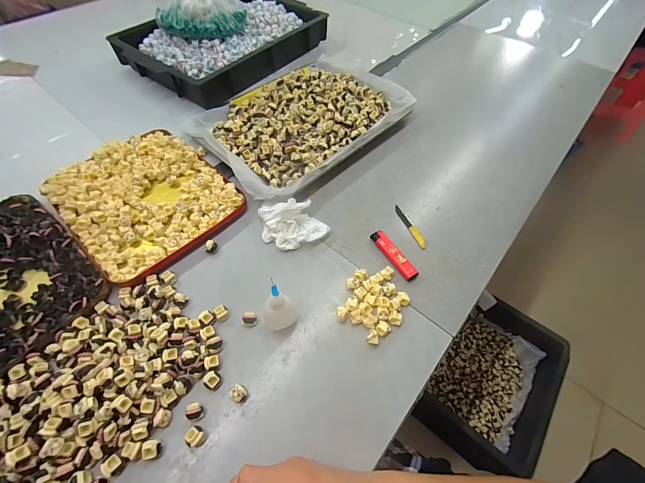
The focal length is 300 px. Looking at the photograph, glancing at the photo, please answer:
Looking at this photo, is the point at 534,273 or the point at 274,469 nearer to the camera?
the point at 274,469

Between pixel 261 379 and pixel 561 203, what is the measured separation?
6.556ft

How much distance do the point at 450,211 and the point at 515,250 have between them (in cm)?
170.7

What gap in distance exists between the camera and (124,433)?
10.65 inches

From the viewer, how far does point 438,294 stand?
1.212ft

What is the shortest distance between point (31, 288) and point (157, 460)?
0.257 metres

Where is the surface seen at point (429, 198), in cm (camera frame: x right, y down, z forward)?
(16.5, -6.7, 45.9)

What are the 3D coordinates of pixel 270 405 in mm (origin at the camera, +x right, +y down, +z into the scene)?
(-52, 166, 299)

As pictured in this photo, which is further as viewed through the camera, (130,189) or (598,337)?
(598,337)

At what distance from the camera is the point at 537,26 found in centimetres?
106.7

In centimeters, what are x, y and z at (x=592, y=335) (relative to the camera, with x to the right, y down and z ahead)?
(147.0, 51.0, 160.7)

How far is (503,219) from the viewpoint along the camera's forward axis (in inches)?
17.13

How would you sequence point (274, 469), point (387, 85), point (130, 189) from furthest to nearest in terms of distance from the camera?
point (387, 85), point (130, 189), point (274, 469)

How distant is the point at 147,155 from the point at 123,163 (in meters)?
0.038

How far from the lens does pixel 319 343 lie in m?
0.335

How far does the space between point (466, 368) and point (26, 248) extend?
3.250 feet

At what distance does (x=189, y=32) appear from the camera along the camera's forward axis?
581 mm

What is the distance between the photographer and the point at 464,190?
1.553 ft

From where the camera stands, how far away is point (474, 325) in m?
0.968

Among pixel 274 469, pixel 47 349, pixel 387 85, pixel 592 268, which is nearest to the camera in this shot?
pixel 274 469

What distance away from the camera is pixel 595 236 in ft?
4.776

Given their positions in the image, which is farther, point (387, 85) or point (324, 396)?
point (387, 85)

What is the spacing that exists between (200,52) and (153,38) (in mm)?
103
